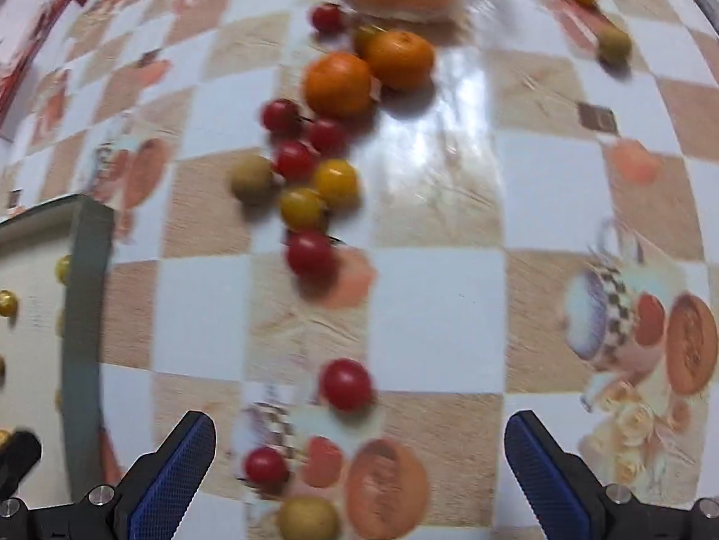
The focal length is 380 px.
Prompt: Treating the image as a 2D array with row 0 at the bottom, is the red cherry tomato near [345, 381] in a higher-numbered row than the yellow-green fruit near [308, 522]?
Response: yes

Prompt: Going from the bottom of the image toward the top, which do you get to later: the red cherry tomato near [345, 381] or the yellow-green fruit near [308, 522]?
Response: the red cherry tomato

